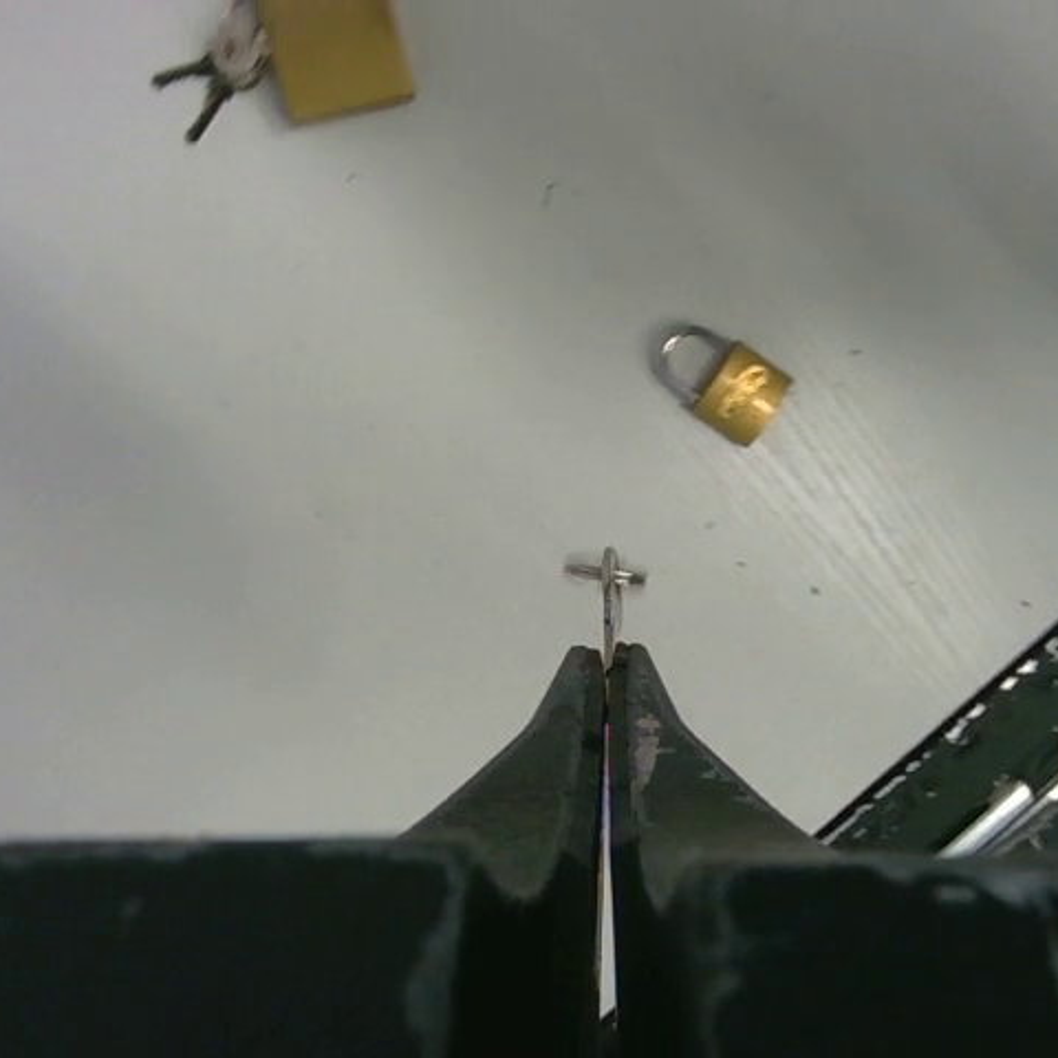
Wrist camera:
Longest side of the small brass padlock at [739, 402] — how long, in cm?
Around 5.8 cm long.

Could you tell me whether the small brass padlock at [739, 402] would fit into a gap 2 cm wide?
no

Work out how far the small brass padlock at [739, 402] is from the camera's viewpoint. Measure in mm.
Somewhere near 411 mm.

